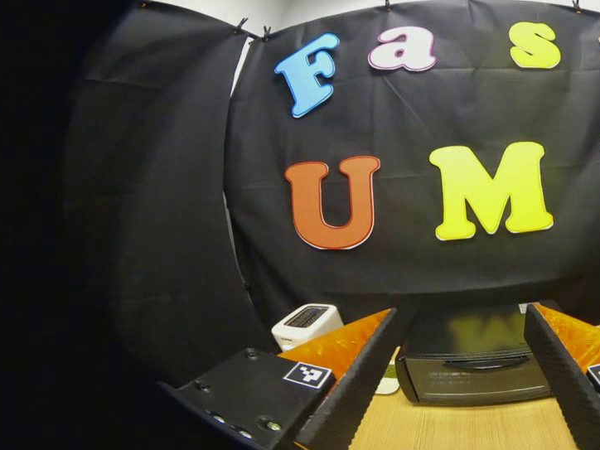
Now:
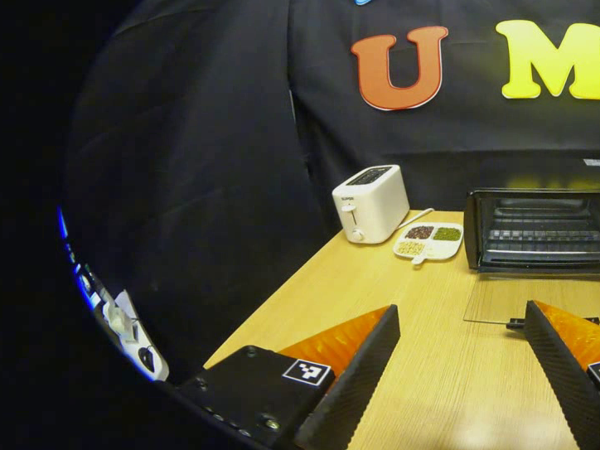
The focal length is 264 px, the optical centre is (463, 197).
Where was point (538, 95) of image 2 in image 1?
[472, 235]
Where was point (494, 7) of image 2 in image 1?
[428, 129]
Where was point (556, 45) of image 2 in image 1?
[491, 174]
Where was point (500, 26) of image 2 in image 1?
[433, 156]
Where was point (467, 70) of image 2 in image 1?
[400, 207]
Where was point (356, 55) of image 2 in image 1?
[290, 182]
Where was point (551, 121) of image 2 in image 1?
[488, 259]
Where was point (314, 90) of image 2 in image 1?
[251, 215]
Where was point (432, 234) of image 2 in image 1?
hidden
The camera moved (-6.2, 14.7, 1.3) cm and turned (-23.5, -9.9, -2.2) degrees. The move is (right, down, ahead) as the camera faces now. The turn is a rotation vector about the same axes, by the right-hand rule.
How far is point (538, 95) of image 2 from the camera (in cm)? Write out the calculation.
In image 1: (472, 235)
Lens distortion: too large to triangulate
Depth: about 68.4 cm
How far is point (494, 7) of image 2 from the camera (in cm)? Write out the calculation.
In image 1: (428, 129)
Lens distortion: too large to triangulate
Depth: about 58.3 cm
